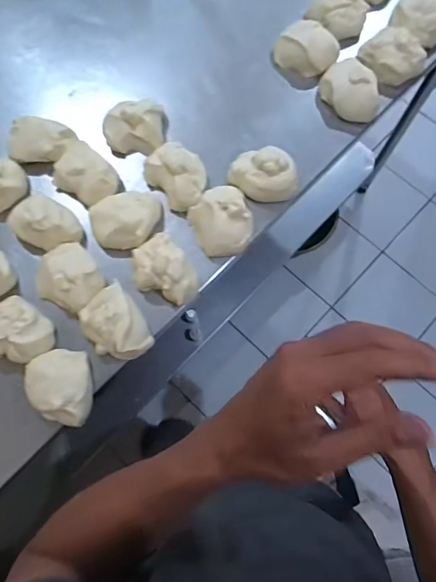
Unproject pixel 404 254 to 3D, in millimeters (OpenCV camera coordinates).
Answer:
(725, -142, 1640)

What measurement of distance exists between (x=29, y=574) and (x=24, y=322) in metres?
0.400

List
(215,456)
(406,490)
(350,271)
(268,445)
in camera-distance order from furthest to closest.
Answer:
1. (350,271)
2. (406,490)
3. (215,456)
4. (268,445)

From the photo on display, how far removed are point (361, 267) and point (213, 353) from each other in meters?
0.660

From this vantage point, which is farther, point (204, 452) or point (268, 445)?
point (204, 452)

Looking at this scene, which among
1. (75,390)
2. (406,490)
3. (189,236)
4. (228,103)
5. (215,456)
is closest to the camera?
(215,456)

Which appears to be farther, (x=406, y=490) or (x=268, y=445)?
(x=406, y=490)

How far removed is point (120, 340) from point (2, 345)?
0.603 ft

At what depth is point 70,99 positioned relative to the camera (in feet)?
2.696

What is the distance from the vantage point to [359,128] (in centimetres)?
79.9

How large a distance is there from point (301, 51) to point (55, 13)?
519 millimetres

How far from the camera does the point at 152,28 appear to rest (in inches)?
35.06

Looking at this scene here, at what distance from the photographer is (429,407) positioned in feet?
4.840

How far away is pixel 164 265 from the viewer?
26.59 inches

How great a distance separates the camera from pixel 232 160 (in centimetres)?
78.8

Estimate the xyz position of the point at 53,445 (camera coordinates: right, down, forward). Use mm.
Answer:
(-467, 439, 1200)

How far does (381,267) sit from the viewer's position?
1633 mm

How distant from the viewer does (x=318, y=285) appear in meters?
1.580

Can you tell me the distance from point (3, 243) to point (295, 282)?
1045 mm

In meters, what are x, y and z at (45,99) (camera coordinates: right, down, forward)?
(-0.337, -0.375, 0.827)

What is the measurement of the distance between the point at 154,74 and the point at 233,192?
1.117 ft

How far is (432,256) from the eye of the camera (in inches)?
63.98

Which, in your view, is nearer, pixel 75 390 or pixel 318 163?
pixel 75 390
